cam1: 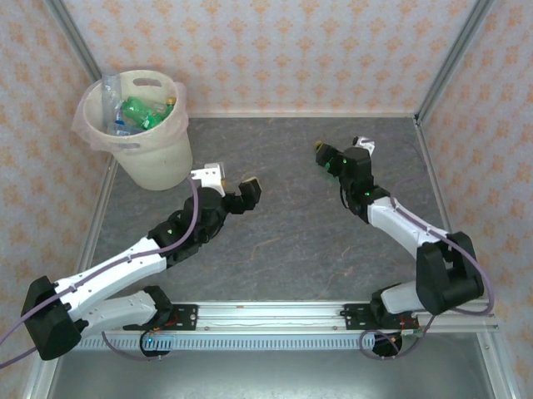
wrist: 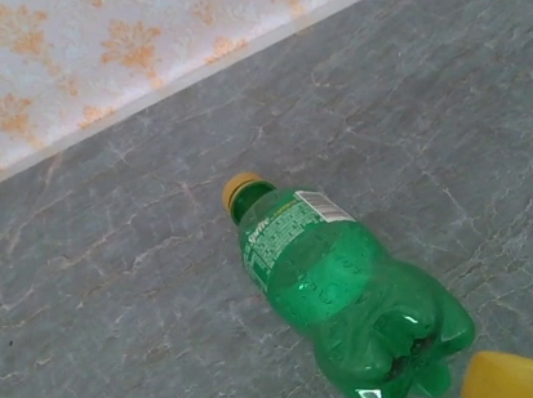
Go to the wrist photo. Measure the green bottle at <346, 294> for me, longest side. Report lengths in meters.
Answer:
0.154 metres
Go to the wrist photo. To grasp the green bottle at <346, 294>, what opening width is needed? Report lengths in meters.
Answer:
0.052 metres
